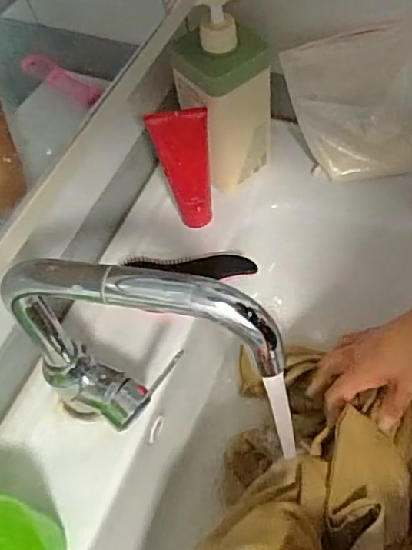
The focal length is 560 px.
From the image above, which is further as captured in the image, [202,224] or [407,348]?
[202,224]

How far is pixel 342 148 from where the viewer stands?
2.029 ft

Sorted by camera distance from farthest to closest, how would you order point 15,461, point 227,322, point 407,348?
1. point 15,461
2. point 407,348
3. point 227,322

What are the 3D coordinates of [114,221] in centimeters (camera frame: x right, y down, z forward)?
(-9.9, -6.2, 62.2)

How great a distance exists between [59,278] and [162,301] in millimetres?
63

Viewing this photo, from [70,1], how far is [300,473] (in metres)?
0.58

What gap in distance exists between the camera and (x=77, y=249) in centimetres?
58.2

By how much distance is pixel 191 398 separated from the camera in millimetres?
624

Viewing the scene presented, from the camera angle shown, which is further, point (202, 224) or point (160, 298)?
point (202, 224)

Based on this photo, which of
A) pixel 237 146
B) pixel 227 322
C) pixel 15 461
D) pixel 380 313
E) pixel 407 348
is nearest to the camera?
pixel 227 322

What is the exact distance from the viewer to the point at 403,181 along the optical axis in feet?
2.04

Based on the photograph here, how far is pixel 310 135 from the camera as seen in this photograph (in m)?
0.62

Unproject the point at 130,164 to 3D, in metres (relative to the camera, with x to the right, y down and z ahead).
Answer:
(-0.083, -0.126, 0.618)

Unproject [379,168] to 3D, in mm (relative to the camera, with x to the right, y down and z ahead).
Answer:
(203, -125, 624)

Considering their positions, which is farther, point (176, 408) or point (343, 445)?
point (176, 408)

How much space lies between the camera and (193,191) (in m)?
0.59

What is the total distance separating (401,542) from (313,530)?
0.434 ft

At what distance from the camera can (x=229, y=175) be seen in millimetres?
617

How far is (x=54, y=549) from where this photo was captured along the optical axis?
468mm

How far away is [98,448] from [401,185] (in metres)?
0.42

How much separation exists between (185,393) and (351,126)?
0.34m

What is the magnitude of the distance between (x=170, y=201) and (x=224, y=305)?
0.34 m

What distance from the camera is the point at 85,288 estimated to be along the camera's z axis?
33.4cm
